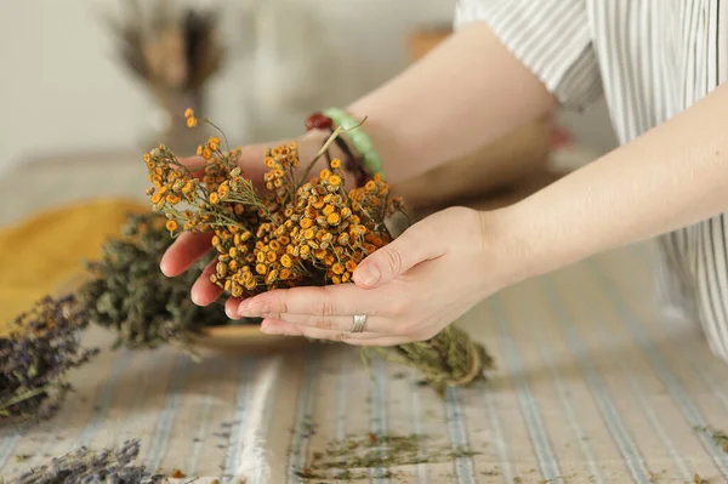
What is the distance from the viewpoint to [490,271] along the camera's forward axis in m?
0.72

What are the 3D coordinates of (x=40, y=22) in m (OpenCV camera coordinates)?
(-0.89, -0.60, 2.08)

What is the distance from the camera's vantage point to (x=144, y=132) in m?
2.08

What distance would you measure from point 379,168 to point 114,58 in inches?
57.1

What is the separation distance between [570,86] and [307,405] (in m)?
0.50

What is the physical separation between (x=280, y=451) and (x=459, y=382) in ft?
0.74

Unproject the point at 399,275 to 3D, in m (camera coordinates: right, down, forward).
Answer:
(0.03, 0.03, 0.69)

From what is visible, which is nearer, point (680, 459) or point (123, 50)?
point (680, 459)

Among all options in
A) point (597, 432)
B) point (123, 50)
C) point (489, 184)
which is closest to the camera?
point (597, 432)

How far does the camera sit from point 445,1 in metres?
2.07

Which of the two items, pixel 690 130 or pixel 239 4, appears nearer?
pixel 690 130

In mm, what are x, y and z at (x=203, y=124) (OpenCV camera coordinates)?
(-390, -285, 1838)

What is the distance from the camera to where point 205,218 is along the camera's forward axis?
70 centimetres

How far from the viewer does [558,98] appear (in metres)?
0.95

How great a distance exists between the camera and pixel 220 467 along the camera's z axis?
0.73m

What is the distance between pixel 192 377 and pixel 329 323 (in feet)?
0.95

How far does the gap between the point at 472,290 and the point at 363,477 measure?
0.67 feet

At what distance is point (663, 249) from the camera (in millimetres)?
934

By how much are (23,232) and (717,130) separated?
1.10 metres

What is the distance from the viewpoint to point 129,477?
0.65 meters

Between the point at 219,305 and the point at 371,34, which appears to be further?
the point at 371,34

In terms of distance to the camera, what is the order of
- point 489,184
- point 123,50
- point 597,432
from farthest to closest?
1. point 123,50
2. point 489,184
3. point 597,432

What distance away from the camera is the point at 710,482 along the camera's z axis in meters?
0.69
